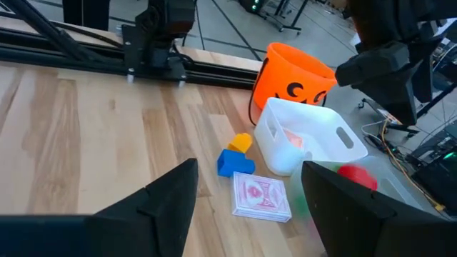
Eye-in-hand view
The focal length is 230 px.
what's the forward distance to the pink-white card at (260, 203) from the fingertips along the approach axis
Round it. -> 19 centimeters
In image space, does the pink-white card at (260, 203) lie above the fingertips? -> no
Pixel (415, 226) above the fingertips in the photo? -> no
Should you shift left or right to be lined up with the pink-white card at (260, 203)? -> right
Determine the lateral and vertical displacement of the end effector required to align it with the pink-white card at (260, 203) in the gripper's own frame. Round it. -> right: 4 centimeters and down: 17 centimeters
